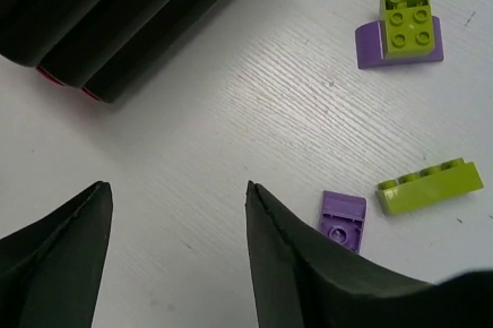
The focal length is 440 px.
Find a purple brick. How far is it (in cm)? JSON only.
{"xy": [344, 210], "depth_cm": 32.9}
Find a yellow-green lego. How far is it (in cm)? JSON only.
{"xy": [451, 179], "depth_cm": 30.4}
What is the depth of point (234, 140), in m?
0.37
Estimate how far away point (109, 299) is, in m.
0.38
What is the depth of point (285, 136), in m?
0.36
